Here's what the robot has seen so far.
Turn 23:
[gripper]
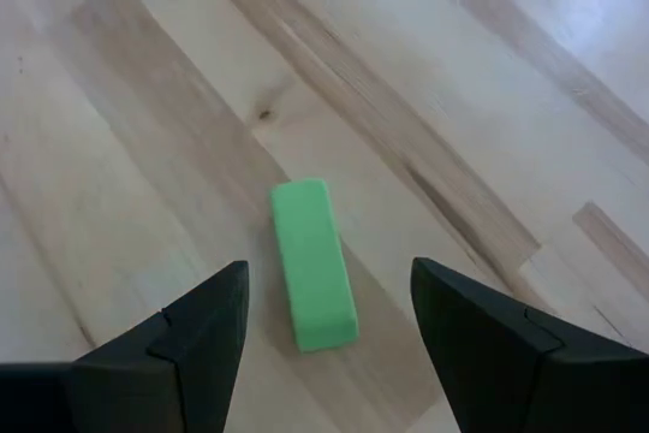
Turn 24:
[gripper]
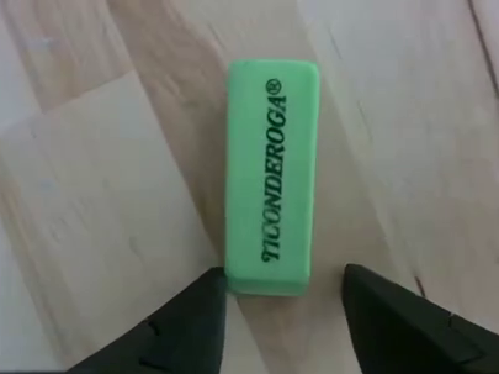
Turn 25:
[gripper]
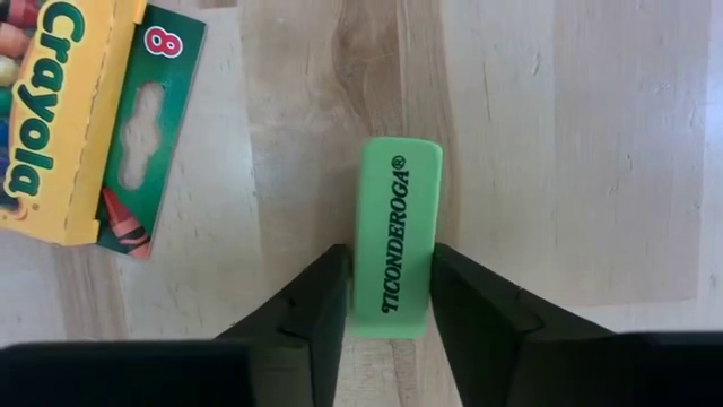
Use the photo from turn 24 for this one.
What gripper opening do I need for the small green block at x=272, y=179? 19 mm
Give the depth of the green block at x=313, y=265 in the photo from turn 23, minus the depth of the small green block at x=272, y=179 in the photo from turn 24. 49 mm
